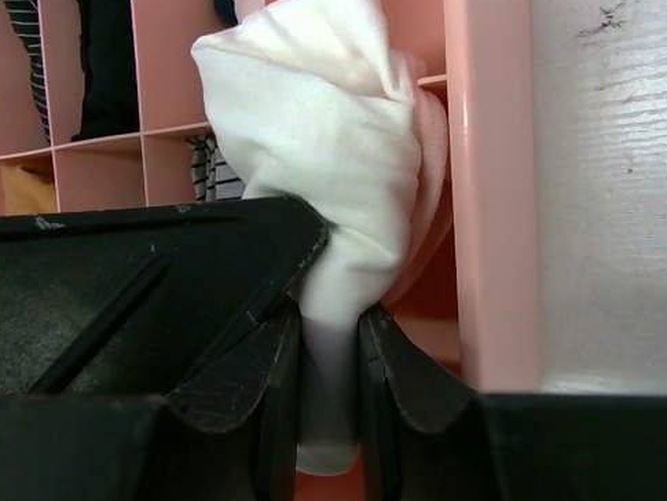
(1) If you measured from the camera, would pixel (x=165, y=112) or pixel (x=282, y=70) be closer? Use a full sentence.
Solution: Between pixel (x=282, y=70) and pixel (x=165, y=112), the nearer to the camera turns out to be pixel (x=282, y=70).
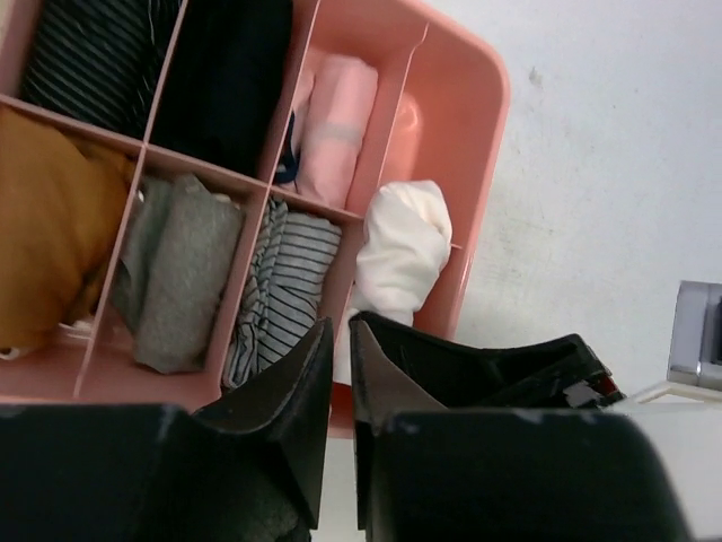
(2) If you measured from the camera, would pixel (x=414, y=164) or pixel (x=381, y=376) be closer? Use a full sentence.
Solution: Between pixel (x=381, y=376) and pixel (x=414, y=164), the nearer to the camera turns out to be pixel (x=381, y=376).
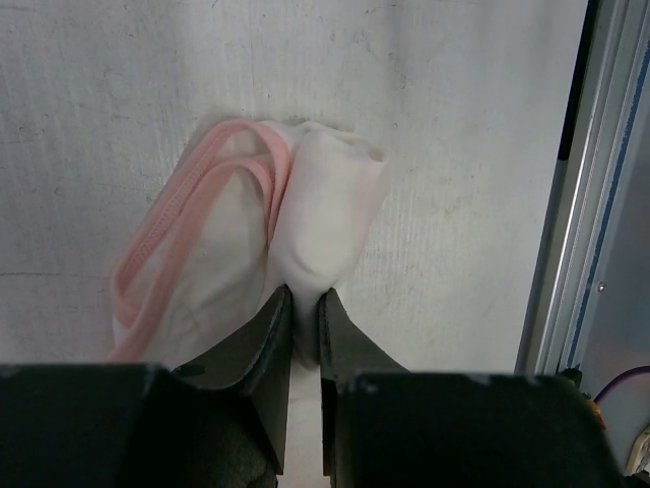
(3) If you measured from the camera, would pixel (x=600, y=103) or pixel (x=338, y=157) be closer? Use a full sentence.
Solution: Between pixel (x=338, y=157) and pixel (x=600, y=103), the nearer to the camera turns out to be pixel (x=338, y=157).
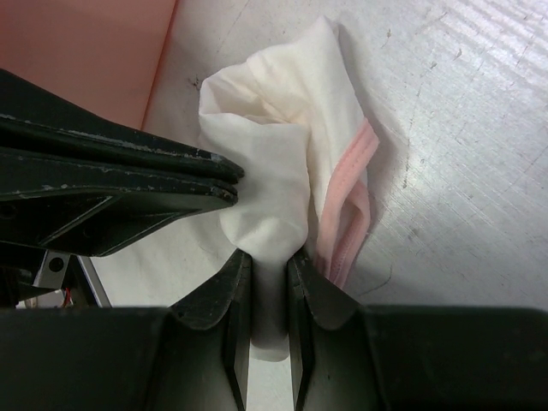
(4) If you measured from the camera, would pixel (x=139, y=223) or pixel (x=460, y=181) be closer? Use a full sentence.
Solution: Between pixel (x=460, y=181) and pixel (x=139, y=223), the nearer to the camera turns out to be pixel (x=460, y=181).
